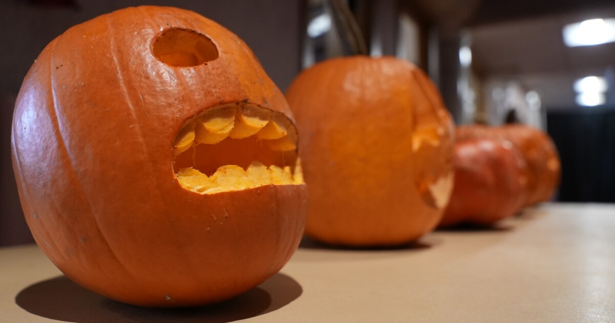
Q: Give your best guess for how wide the orange pumpkin at pixel (157, 159) is.
A) 1.3 inches
B) 5.3 inches
C) 10.6 inches
D) 2.6 inches
A: C
Q: the depth at the orange pumpkin at pixel (157, 159)?
A) 27.1 inches
B) 13.6 inches
A: A
